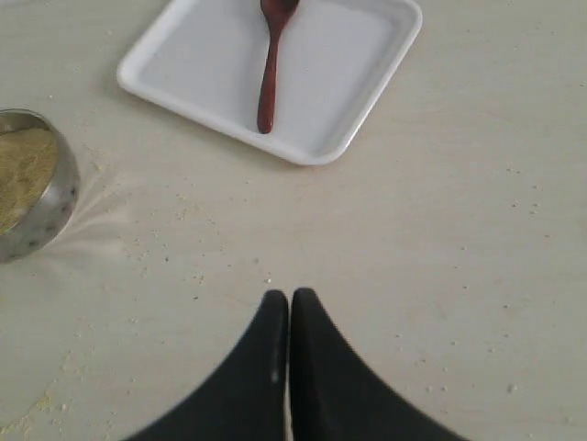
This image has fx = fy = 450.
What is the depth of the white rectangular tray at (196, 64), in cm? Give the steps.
True size ≈ 26.5 cm
Edge pixels: (119, 82), (387, 82)
Size in pixels = 387 - 119 = 268 px
Depth = focal length * true size / size in pixels = 450 * 26.5 / 268 = 44.5 cm
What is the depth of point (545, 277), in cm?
30.3
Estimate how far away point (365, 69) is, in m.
0.410
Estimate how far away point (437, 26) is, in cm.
41.4
